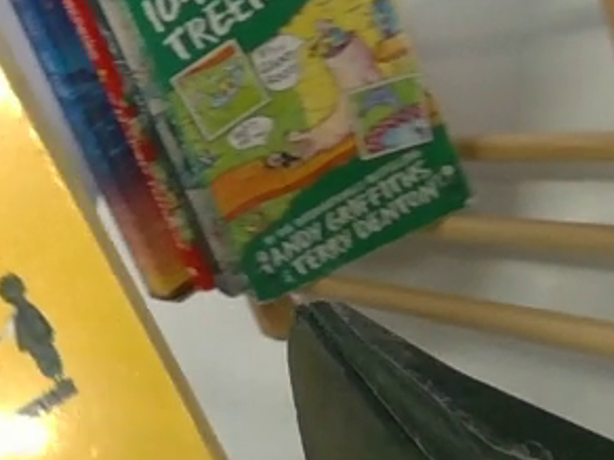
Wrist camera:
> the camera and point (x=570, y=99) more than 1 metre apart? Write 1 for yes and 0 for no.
0
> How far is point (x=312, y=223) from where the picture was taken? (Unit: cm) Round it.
50 centimetres
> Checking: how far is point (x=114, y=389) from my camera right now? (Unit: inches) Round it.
12 inches
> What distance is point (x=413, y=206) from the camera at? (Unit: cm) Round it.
52 centimetres
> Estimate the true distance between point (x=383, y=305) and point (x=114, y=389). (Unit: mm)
197 millimetres
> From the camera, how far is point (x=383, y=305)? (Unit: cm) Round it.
48 centimetres
